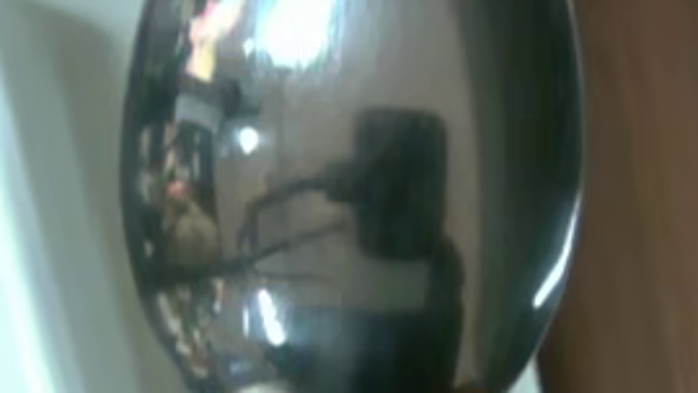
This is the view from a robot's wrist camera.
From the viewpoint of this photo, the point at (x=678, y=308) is twelve inches away.
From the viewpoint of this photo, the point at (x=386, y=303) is three inches away.
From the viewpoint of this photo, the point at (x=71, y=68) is nine inches away.
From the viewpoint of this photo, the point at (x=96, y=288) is ten inches away.
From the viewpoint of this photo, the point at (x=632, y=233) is twelve inches away.
